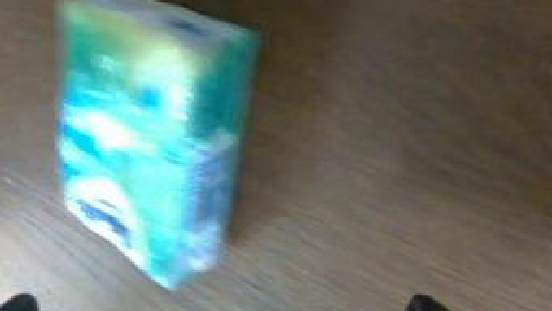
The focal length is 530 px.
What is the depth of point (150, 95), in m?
0.13
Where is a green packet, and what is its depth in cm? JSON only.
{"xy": [160, 61], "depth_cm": 12.2}
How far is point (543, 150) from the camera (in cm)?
9.8
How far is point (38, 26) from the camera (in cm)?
21.8
